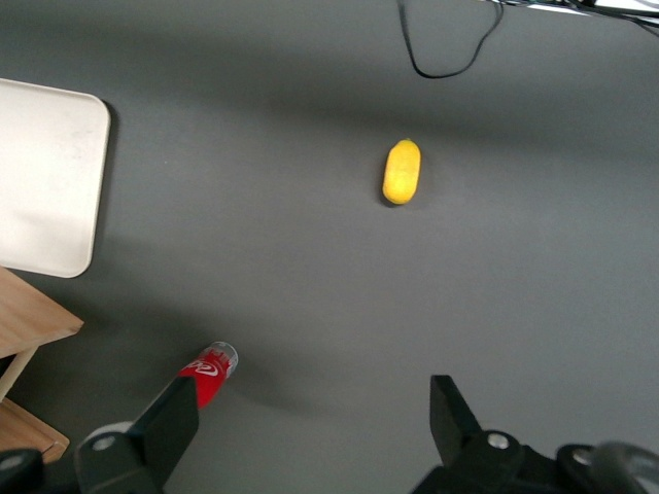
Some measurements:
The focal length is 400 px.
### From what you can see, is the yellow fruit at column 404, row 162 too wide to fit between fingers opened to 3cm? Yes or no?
yes

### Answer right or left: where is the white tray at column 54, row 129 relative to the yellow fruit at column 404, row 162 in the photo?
left

